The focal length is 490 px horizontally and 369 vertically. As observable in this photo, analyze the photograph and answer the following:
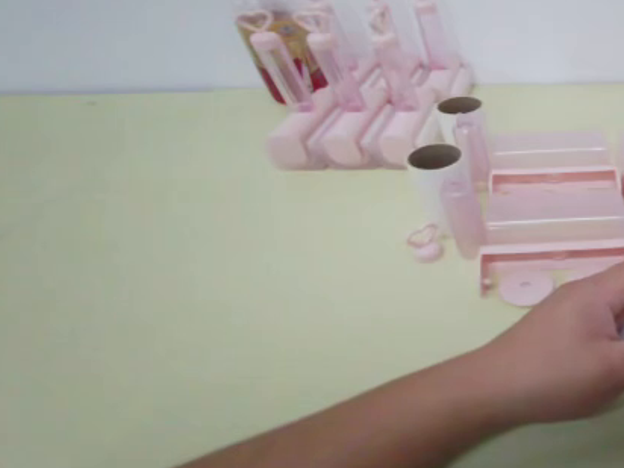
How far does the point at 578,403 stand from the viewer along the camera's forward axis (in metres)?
0.226

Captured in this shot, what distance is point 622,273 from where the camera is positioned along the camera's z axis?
9.58 inches

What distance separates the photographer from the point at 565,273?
1.129 feet

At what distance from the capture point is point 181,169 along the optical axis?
0.623m

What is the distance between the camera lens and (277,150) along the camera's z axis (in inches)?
21.78

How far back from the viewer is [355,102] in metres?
0.533

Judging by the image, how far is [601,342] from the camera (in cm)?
22.7
